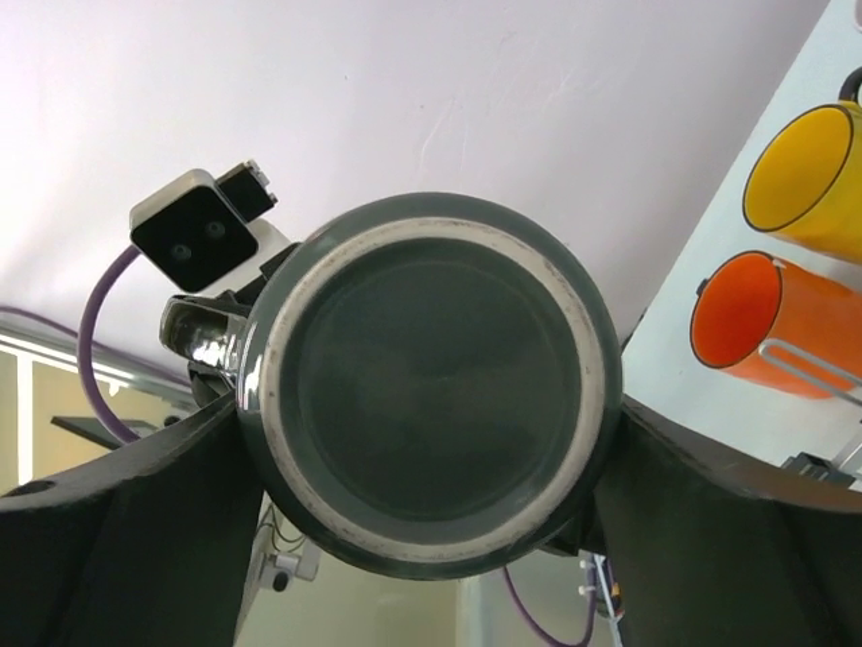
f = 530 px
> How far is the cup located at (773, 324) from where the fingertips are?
27 cm.
